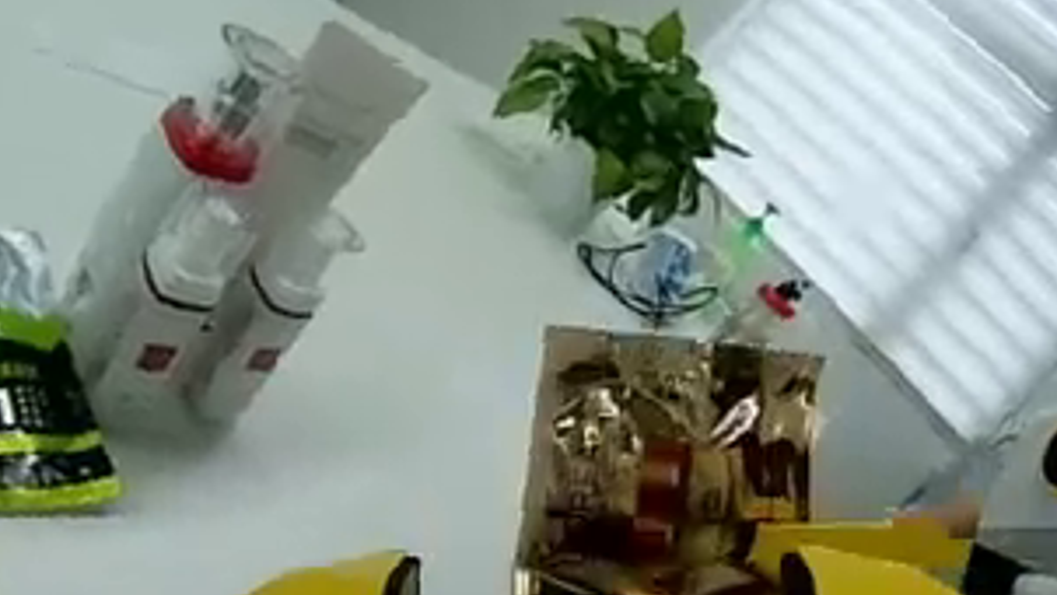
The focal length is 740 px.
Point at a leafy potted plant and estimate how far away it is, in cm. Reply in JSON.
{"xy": [621, 89], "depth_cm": 109.9}
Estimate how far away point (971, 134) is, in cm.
232.6
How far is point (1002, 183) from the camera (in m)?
2.27
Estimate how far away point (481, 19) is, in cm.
300.2
